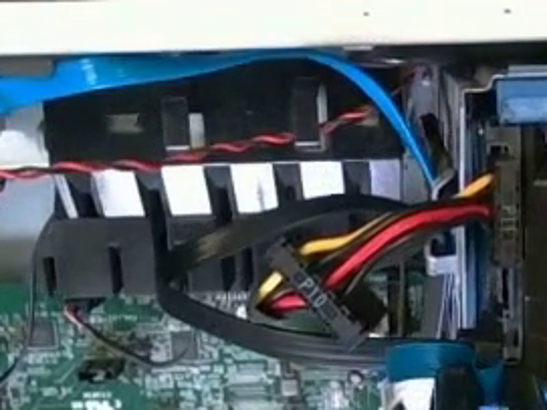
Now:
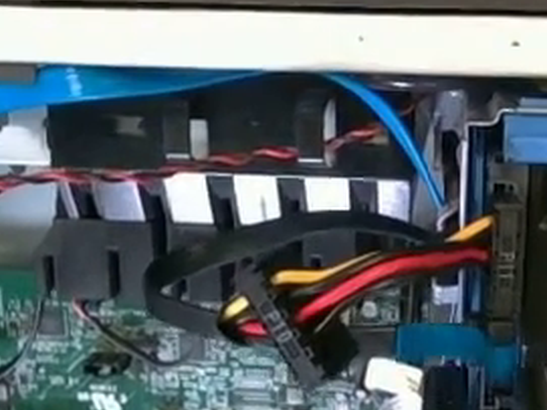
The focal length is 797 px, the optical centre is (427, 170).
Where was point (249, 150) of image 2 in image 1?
[247, 137]
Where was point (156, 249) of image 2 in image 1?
[156, 244]
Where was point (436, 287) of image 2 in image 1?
[431, 260]
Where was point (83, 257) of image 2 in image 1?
[85, 256]
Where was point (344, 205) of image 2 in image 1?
[338, 188]
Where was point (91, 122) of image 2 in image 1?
[93, 119]
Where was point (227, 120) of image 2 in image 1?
[223, 110]
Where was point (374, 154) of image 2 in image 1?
[366, 135]
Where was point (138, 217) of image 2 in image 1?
[137, 212]
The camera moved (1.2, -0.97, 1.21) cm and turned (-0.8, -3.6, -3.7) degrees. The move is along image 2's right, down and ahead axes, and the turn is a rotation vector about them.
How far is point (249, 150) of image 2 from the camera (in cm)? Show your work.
Same point in image 1: (247, 137)
Lens distortion: small
Without the rotation = (247, 137) rotated by (0.8, 3.6, 3.7) degrees = (302, 116)
Shift in x = 302 - 249 = 53 px
Pixels from centre = 302 - 427 = -125 px
Depth = (focal length × move right - pixels from centre × move ahead) / shift = (797 × 1.2 - (-125) × 1.21) / 53 = (956.4 - (-151.25)) / 53 = 1107.65 / 53 = 20.9 cm
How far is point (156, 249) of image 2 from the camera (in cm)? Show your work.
Same point in image 1: (156, 244)
Lens distortion: small
Without the rotation = (156, 244) rotated by (0.8, 3.6, 3.7) degrees = (207, 216)
Shift in x = 207 - 156 = 51 px
Pixels from centre = 207 - 427 = -220 px
Depth = (focal length × move right - pixels from centre × move ahead) / shift = (797 × 1.2 - (-220) × 1.21) / 51 = (956.4 - (-266.2)) / 51 = 1222.6 / 51 = 24.0 cm
